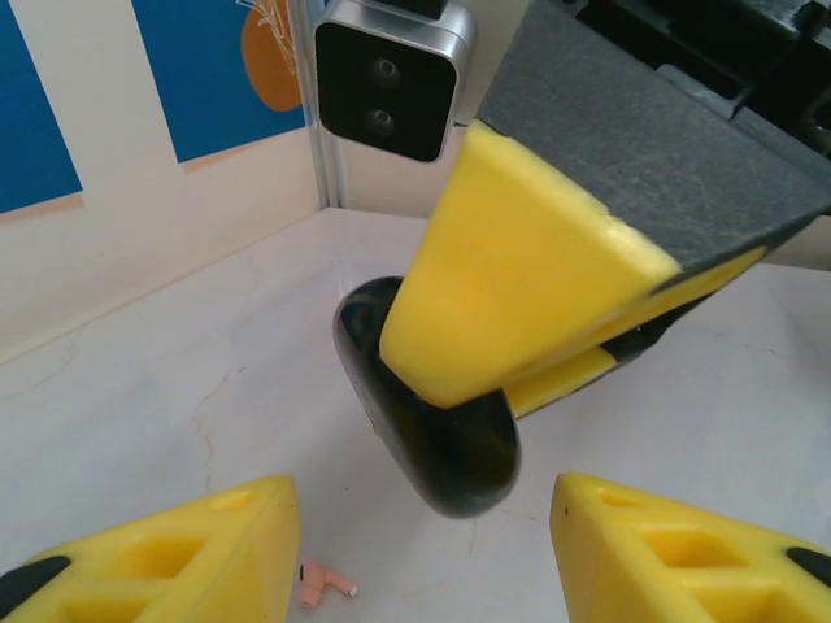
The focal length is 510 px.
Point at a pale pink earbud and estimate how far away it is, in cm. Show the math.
Position in the image: (322, 584)
Edges: (301, 582), (356, 586)
Span in the image = sqrt((356 - 301)**2 + (586 - 582)**2) = 55 px
Real span ~ 2.9 cm
Depth = focal length * real span / span in the image = 510 * 2.9 / 55 = 26.9 cm
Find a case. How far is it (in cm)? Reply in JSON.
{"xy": [435, 441], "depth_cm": 8.6}
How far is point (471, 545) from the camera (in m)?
0.288
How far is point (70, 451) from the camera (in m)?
0.379
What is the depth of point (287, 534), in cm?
8.7
